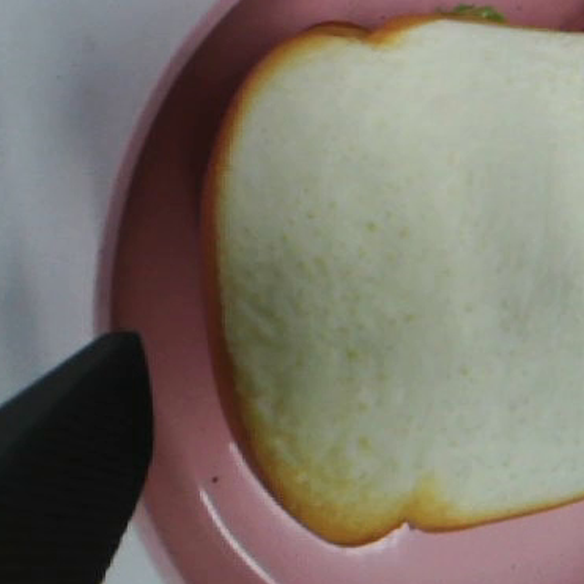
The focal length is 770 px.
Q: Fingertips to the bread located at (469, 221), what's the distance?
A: approx. 6.8 centimeters
